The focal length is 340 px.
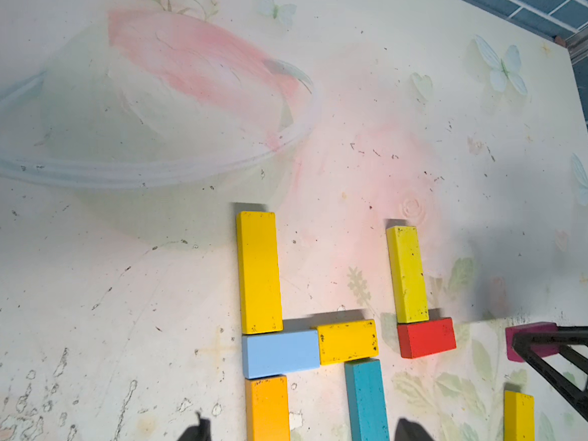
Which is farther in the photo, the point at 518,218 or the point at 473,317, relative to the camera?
the point at 518,218

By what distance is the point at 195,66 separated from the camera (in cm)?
29.6

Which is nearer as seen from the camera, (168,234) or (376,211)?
(168,234)

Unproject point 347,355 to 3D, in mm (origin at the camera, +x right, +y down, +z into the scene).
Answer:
(45, 106, 277)

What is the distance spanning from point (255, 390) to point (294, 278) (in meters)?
0.087

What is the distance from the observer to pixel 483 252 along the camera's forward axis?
15.49 inches

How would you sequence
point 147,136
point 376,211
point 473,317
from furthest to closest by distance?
1. point 473,317
2. point 376,211
3. point 147,136

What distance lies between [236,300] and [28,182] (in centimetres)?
15.8

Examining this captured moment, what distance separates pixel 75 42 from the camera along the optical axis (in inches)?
10.31

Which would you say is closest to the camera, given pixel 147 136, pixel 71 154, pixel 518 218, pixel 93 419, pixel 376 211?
pixel 93 419

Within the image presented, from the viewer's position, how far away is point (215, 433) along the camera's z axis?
239 millimetres

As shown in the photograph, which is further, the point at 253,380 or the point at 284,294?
the point at 284,294

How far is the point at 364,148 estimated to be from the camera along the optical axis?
0.353 meters

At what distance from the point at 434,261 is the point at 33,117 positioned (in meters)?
0.365

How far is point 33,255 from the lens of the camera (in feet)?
0.729

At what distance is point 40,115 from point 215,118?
119 mm

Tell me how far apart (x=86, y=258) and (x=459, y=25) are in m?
0.516

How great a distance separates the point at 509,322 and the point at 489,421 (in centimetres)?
10.8

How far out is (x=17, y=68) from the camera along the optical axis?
0.243 m

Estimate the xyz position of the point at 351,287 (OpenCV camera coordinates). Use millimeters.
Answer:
(54, 59, 310)

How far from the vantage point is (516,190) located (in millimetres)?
448

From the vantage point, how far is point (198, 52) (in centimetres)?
30.0

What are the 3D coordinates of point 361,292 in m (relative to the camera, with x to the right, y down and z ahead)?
(0.063, 0.064, 0.313)
